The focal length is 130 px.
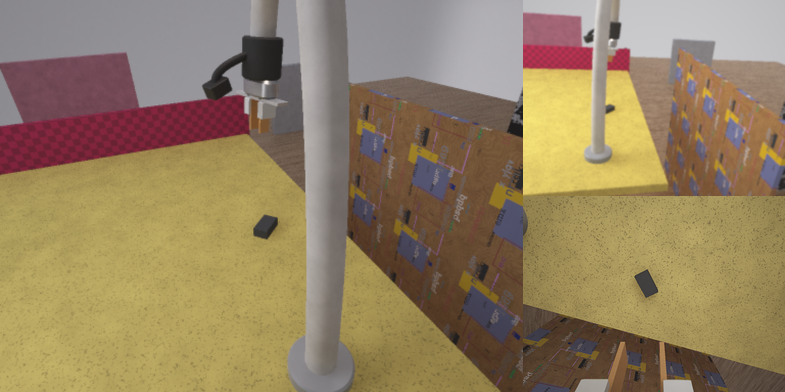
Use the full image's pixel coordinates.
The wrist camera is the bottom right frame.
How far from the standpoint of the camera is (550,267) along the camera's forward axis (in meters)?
0.302

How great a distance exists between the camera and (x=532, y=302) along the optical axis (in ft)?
1.079

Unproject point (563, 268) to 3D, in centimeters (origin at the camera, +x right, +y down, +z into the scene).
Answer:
(-21.6, -6.0, 30.2)

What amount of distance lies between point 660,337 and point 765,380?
207.3 cm

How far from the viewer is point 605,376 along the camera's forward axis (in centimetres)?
57.9

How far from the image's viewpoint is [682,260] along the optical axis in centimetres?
29.8

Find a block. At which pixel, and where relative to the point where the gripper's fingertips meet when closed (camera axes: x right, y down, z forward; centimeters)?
[646,283], offset (-0.9, -6.8, 19.7)

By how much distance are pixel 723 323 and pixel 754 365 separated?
19.4cm

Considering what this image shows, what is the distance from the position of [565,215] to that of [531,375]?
609 mm

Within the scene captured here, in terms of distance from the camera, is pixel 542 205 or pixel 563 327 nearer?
pixel 542 205

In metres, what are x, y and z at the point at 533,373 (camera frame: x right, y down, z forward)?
(-0.478, 0.316, 0.500)

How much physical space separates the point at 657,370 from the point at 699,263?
0.642m

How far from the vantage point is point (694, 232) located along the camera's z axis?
0.917 ft

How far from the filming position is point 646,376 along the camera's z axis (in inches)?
25.41

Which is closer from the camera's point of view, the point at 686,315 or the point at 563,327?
the point at 686,315

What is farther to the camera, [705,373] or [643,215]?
[705,373]

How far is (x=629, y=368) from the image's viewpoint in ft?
2.147

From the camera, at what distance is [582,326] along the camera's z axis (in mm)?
829
